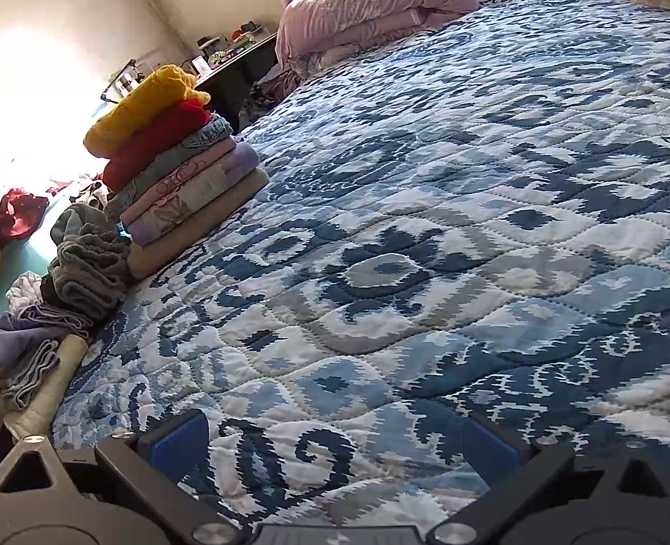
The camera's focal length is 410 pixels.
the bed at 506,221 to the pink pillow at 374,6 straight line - 108.4 centimetres
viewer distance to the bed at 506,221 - 27.4 centimetres
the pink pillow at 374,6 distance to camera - 104.3 centimetres
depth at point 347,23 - 110.7 centimetres
